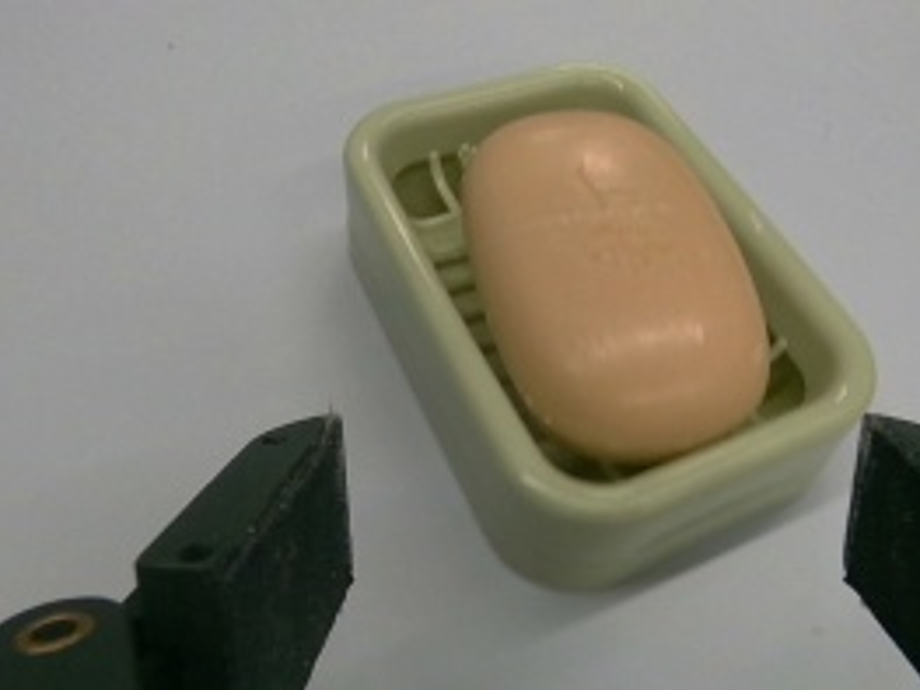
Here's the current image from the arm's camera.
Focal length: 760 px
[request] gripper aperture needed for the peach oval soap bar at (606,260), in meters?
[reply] approximately 0.056 meters
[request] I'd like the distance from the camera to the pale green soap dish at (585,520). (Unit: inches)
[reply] approximately 5.4 inches
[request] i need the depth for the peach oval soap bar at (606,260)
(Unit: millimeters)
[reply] approximately 156 millimeters
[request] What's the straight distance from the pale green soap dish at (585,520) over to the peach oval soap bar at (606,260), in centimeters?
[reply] approximately 5.4 centimeters
